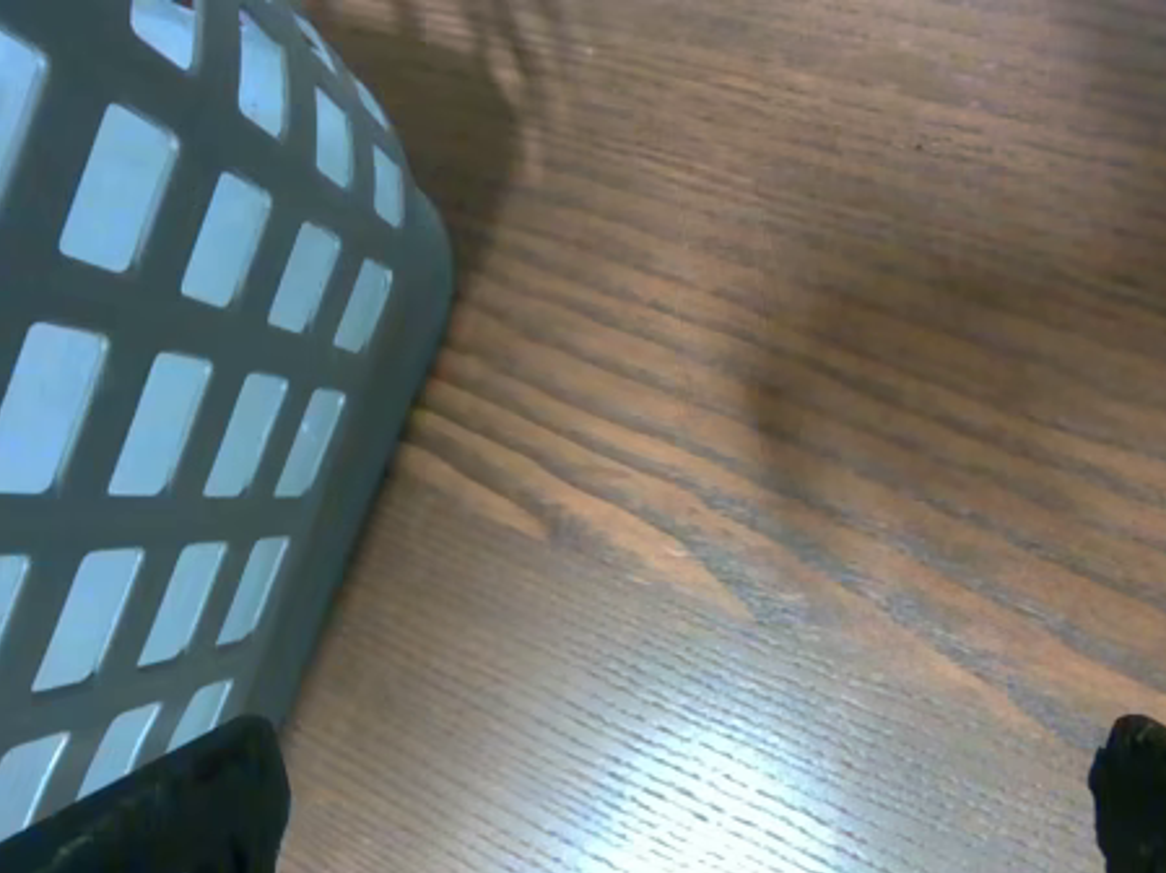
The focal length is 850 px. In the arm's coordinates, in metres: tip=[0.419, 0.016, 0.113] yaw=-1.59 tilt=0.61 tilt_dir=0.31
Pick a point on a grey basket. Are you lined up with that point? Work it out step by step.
Grey basket: at (146, 255)
Spot straight below the gripper: (785, 660)
Gap right in the picture ≈ -0.085 m
Gap up in the picture ≈ 0.069 m
Picture right, in the arm's axes = (cos(yaw), sin(yaw)) = (cos(-1.59), sin(-1.59)) = (-0.019, -1.000)
Picture up, in the arm's axes = (-sin(yaw), cos(yaw)) = (1.000, -0.019)
Move = gap right · picture right + gap up · picture up = -0.085 · (-0.019, -1.000) + 0.069 · (1.000, -0.019) = (0.071, 0.084) m
New position = tip + move = (0.419, 0.016) + (0.071, 0.084) = (0.490, 0.100) m
Length of the move = √(0.071² + 0.084²) = 0.110 m
Lined up (within 0.02 m)? 0.110 ≥ 0.02, so no
